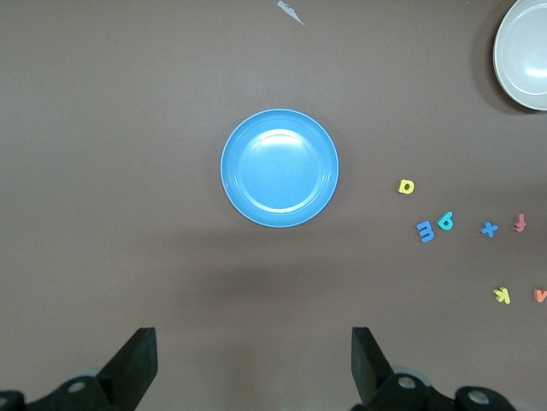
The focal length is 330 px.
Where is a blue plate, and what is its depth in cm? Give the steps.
Pixel: (279, 158)
Edges: (220, 168), (338, 168)
Span in pixels = 338 - 220 = 118 px
True span: about 19.6 cm
Distance from the camera = focal length * true span / span in pixels = 330 * 19.6 / 118 = 54.8 cm
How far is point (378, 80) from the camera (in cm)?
55.9
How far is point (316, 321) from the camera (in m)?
0.621
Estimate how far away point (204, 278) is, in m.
0.601
